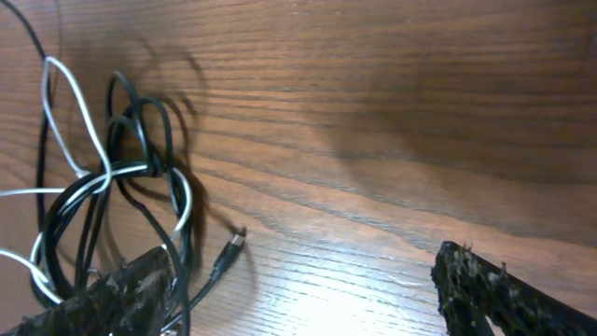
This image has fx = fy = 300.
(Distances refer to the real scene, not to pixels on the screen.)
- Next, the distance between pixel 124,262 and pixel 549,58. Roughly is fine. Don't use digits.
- three hundred two millimetres
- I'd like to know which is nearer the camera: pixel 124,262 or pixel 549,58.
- pixel 549,58
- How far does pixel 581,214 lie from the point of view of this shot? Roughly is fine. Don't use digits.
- one hundred thirty-five millimetres
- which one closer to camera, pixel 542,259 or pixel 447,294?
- pixel 447,294
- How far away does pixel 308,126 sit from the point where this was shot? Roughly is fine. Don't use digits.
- one hundred eighty-six millimetres
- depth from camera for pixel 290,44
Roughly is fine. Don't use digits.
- one hundred ninety-three millimetres
